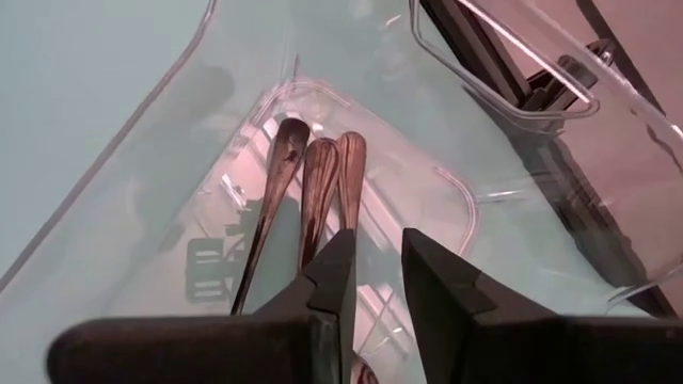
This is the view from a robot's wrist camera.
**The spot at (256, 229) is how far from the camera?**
Around 0.186 m.

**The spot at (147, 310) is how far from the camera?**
Around 0.172 m.

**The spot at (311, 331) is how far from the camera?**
Around 0.040 m.

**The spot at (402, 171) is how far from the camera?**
Around 0.205 m.

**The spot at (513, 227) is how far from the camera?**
Around 0.216 m.

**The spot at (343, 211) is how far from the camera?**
Around 0.191 m.

